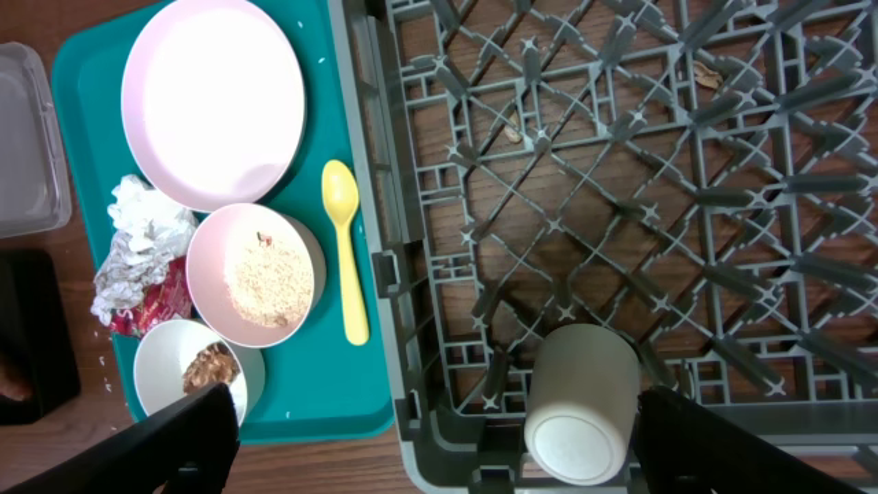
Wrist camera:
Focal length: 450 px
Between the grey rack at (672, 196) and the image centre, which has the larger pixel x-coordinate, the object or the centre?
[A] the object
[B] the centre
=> A
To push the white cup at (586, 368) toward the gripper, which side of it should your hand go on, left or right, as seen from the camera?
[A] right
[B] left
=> A
